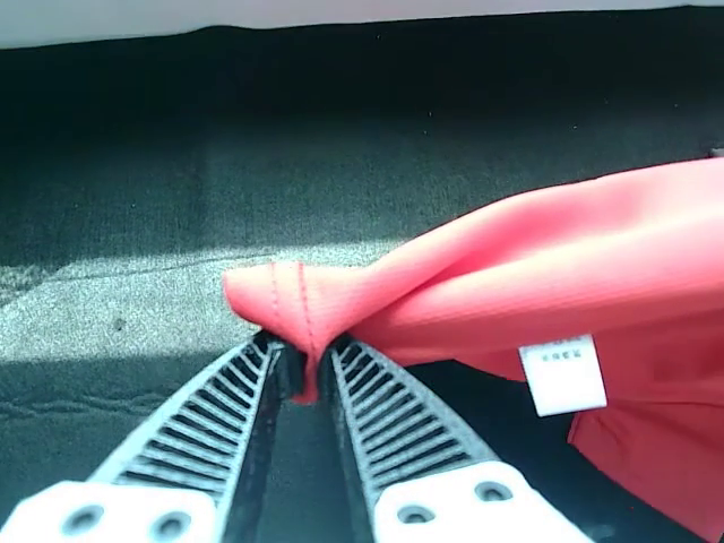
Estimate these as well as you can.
**Question:** How far away from the viewer does the surface at (x=95, y=510) sit?
**Answer:** 7.1cm

**Question:** what's the real distance the surface at (x=198, y=510) to the surface at (x=95, y=510)
**Answer:** 1.5cm

**Question:** What's the depth of the surface at (x=198, y=510) in this frame?
**Answer:** 7.1cm

